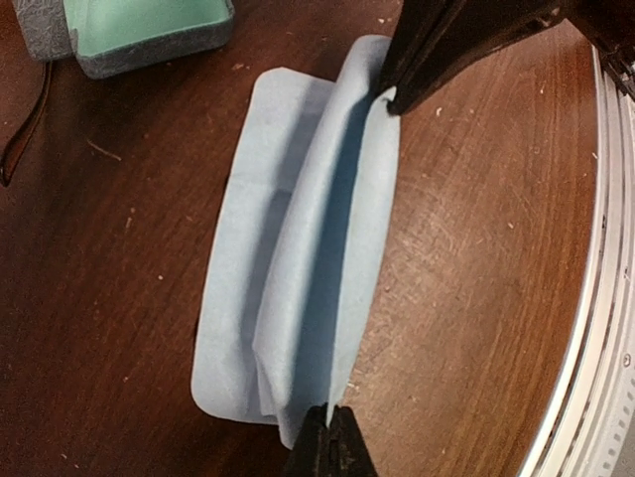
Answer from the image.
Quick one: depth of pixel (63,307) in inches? It's roughly 3.5 inches from the lens.
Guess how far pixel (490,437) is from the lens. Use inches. I'd say 5.1 inches.
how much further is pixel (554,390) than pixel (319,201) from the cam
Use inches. 1.6 inches more distance.
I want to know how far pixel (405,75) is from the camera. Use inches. It's roughly 3.6 inches from the lens.
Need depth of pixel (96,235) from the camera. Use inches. It's 3.8 inches away.
